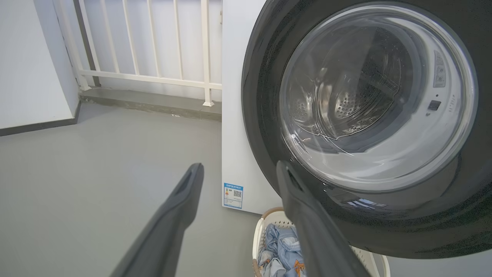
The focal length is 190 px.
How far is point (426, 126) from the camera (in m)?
0.417
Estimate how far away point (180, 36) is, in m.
1.177
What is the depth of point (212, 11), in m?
1.062
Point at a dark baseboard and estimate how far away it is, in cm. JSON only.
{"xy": [33, 127], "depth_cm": 104.7}
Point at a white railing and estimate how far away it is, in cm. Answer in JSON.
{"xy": [82, 73], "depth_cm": 139.4}
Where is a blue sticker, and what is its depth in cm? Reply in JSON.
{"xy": [233, 191], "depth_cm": 60.8}
